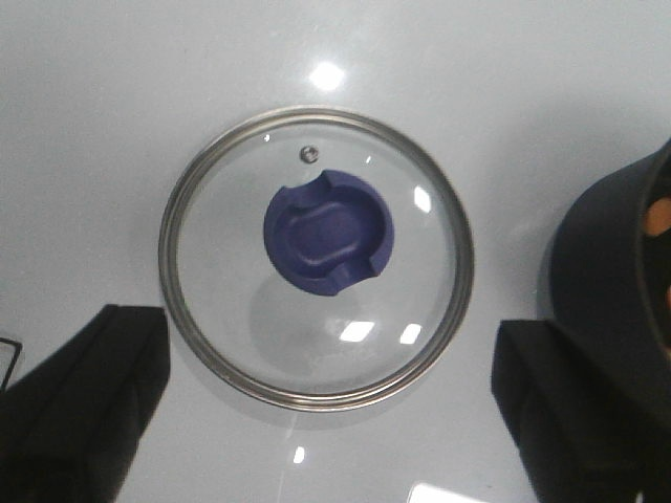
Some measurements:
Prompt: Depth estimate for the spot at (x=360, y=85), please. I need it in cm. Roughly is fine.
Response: 33 cm

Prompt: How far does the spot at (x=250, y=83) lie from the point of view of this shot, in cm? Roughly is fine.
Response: 32 cm

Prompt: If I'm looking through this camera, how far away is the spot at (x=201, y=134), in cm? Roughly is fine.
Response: 31 cm

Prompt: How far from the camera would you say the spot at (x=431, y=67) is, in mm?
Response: 336 mm

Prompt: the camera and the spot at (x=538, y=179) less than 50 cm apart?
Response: Yes

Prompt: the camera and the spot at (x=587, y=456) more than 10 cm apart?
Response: No

